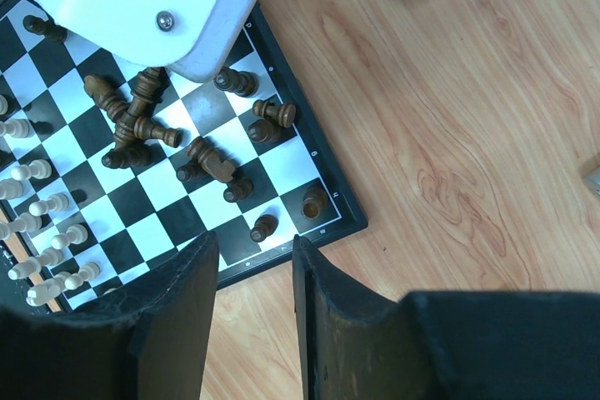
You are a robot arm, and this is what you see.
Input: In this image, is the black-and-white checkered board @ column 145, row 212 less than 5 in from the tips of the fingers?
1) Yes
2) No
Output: 2)
